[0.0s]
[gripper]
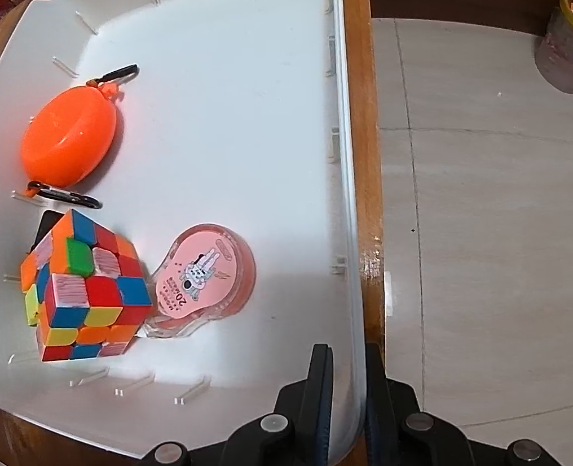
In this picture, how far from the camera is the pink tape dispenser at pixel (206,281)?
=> 6.8 inches
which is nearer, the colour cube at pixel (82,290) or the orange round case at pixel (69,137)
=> the colour cube
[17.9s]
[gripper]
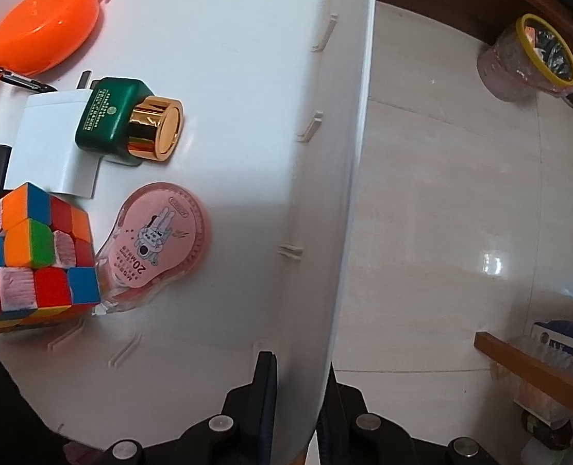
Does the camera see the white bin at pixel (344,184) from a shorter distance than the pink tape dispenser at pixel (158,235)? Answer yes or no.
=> yes
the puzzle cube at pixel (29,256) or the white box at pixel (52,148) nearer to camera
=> the puzzle cube
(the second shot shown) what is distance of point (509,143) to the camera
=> 34.6 inches
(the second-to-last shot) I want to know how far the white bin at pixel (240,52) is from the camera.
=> 8.6 inches
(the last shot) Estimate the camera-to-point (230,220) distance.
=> 6.3 inches
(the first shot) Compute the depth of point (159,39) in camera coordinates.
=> 9.5 inches
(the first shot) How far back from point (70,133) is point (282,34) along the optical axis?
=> 1.2 inches
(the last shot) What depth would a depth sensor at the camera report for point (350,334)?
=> 32.5 inches
